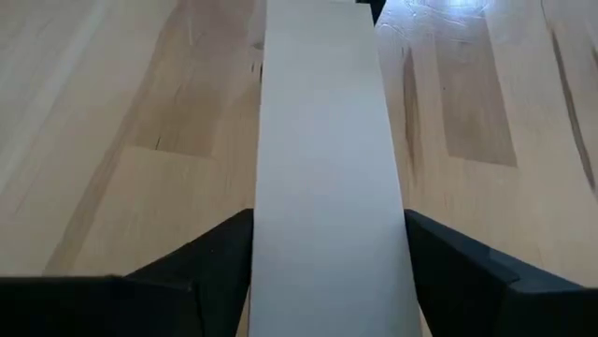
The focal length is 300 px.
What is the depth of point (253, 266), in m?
0.08
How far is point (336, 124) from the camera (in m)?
0.12
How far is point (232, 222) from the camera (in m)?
0.09
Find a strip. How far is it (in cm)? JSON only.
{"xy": [333, 289], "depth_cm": 9.2}
